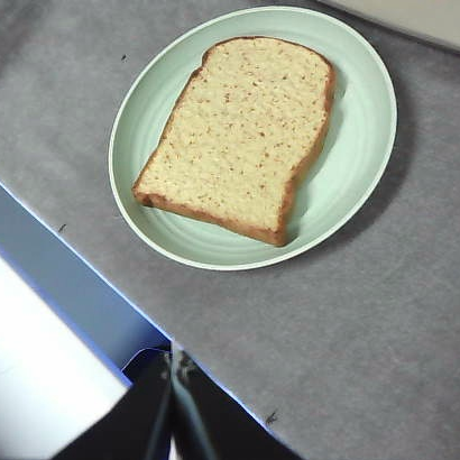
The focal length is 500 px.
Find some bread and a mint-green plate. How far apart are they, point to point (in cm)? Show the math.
Bread: pixel (247, 126), depth ≈ 35.4 cm
Mint-green plate: pixel (343, 176), depth ≈ 33.8 cm
Offset across the image ≈ 7.3 cm
Depth offset = 35.4 - 33.8 = 1.6 cm
Straight-line distance = √(offset across the image² + depth offset²) = √(7.3² + 1.6²) = 7.5 cm
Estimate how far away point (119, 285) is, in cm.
38.0
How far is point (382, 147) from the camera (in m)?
0.322
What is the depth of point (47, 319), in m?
0.389
